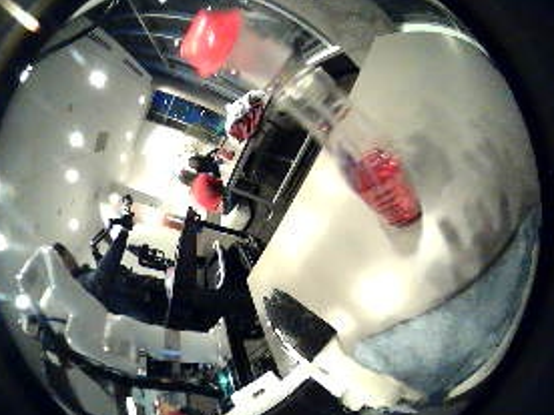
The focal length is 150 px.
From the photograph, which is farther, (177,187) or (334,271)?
(177,187)

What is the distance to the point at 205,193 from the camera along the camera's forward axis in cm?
172.7

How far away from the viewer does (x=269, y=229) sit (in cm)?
159.2

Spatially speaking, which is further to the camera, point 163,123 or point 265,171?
point 163,123

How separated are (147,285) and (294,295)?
93.4 cm

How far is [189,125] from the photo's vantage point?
16.264ft

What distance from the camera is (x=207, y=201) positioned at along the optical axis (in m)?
1.787

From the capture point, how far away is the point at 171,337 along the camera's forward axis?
25.9 centimetres

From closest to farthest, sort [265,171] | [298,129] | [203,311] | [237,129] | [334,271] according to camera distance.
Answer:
[334,271] → [203,311] → [237,129] → [298,129] → [265,171]

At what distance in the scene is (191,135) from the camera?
16.841 ft

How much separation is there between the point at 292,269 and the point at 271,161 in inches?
76.76

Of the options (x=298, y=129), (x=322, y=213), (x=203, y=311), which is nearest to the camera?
(x=322, y=213)

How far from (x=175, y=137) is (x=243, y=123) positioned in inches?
218.37

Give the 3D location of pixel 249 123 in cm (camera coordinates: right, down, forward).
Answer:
(-21.2, -69.8, 115.3)

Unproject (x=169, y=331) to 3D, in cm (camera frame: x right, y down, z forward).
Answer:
(-28.9, 34.2, 27.2)

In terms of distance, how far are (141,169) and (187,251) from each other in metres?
6.207

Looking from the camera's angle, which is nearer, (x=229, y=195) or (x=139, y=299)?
(x=139, y=299)

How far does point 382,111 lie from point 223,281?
0.832 m

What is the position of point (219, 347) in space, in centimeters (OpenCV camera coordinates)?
(-15.1, 39.0, 30.0)

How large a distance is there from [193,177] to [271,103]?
131.3 cm

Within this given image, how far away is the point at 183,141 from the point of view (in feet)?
16.393

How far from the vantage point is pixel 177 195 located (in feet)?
17.456

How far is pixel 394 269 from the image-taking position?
0.529 ft
